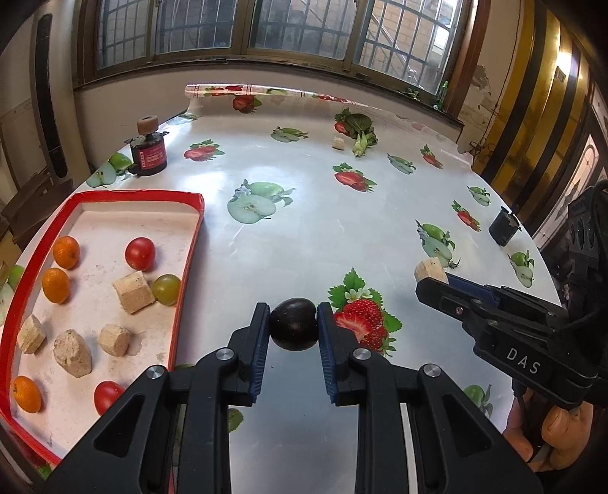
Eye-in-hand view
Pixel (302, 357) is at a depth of 17.5 centimetres.
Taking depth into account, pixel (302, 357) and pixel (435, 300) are 11.1 centimetres apart.
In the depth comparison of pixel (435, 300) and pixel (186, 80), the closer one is pixel (435, 300).
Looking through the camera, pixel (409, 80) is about 106.8 centimetres away.
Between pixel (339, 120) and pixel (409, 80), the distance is 111.1 centimetres.
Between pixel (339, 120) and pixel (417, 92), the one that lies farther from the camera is pixel (417, 92).
